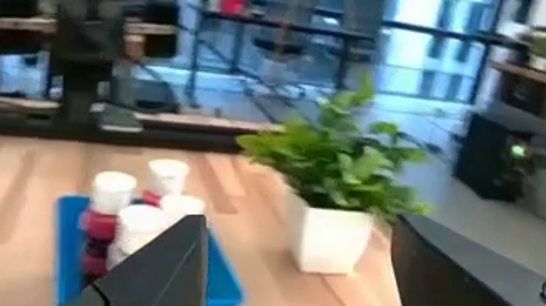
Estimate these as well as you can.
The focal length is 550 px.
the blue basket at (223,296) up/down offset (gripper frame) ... down by 160 millimetres
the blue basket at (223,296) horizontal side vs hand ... left
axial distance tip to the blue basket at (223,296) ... 209 millimetres
